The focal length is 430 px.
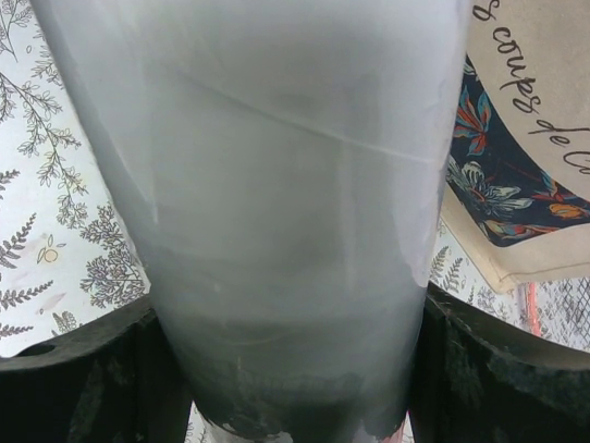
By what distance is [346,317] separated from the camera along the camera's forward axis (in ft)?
0.246

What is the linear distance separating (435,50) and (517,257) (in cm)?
36.9

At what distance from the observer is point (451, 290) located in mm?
392

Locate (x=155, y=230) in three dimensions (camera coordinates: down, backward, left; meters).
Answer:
(0.001, -0.068, 0.022)

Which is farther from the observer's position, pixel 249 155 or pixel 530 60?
pixel 530 60

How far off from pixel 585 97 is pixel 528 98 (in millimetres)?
30

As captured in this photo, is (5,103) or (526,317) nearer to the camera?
(5,103)

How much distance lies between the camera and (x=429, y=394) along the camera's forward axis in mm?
102

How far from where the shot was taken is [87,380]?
6.7 cm

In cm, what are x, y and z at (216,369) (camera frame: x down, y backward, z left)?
(2.9, -8.4, 1.6)

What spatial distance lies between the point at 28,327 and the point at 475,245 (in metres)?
0.361

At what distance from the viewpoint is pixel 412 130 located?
0.210ft

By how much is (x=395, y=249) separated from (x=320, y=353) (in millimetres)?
23

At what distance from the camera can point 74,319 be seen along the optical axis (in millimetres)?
262

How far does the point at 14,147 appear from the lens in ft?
0.871

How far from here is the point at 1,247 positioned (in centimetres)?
25.3

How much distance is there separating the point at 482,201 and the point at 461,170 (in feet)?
0.109

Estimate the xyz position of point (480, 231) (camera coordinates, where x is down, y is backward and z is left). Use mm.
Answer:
(9, -379, -167)

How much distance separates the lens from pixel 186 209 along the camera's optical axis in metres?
0.064

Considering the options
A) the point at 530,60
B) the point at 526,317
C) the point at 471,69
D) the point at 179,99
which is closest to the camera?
the point at 179,99

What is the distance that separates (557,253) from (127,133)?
14.72 inches

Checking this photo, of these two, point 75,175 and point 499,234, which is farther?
point 499,234

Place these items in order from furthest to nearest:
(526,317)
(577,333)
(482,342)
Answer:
(577,333)
(526,317)
(482,342)
